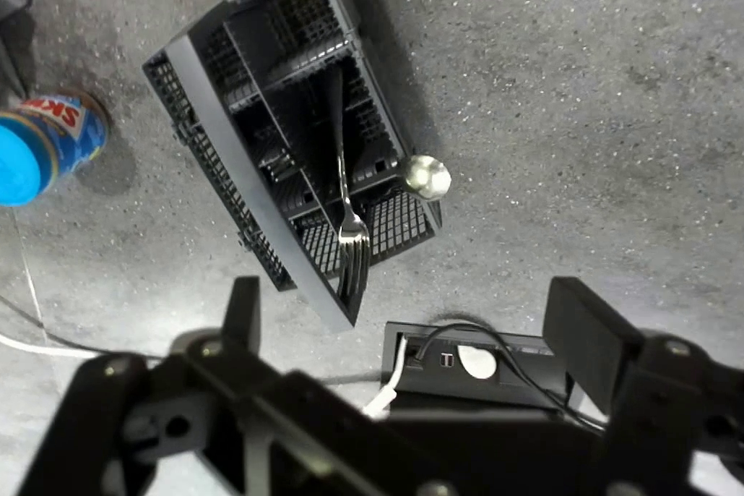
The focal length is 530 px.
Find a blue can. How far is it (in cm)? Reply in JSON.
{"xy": [26, 146], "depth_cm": 41.9}
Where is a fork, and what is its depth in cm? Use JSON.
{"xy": [353, 231], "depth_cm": 40.3}
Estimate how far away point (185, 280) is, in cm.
62.1
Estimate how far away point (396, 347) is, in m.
0.610
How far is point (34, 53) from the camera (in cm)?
52.0
